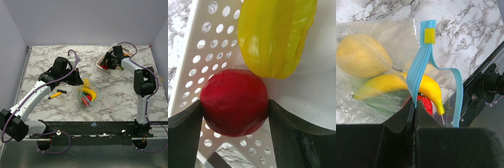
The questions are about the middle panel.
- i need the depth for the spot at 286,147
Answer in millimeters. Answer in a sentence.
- The distance from the camera to the spot at 286,147 is 85 millimeters.
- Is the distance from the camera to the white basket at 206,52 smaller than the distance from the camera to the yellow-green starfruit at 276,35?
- no
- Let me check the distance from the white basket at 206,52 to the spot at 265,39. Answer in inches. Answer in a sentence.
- The distance of the white basket at 206,52 from the spot at 265,39 is about 2.1 inches.
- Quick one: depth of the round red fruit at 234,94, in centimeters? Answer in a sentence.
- The round red fruit at 234,94 appears at a camera distance of 11.5 centimeters.
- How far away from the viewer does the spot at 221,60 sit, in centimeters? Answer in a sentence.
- The distance between the lens and the spot at 221,60 is 15.1 centimeters.
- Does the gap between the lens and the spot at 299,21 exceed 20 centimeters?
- no
